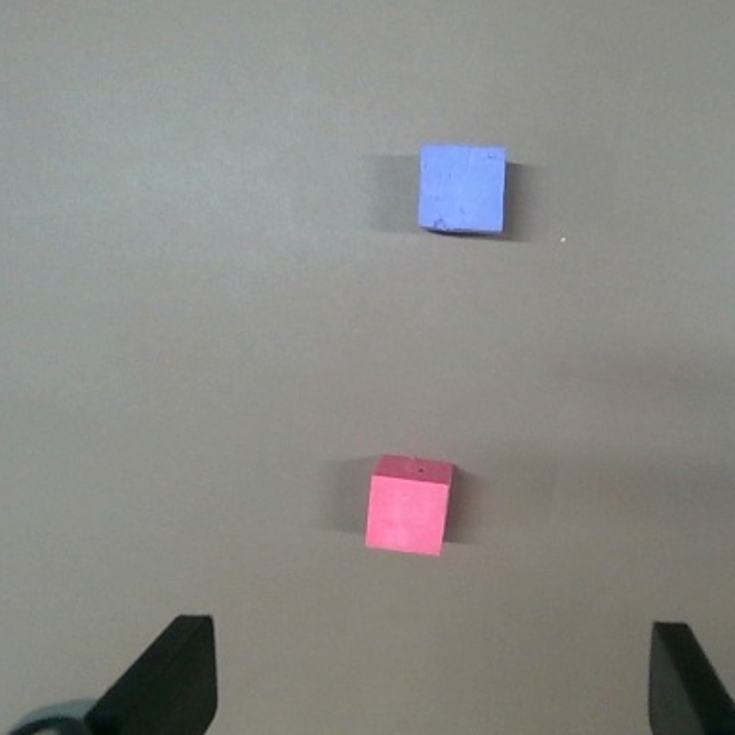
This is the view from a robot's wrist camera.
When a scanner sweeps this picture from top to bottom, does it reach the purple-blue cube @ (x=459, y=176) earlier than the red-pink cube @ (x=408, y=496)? Yes.
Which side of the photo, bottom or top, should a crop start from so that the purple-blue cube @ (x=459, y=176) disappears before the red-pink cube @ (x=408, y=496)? Top.
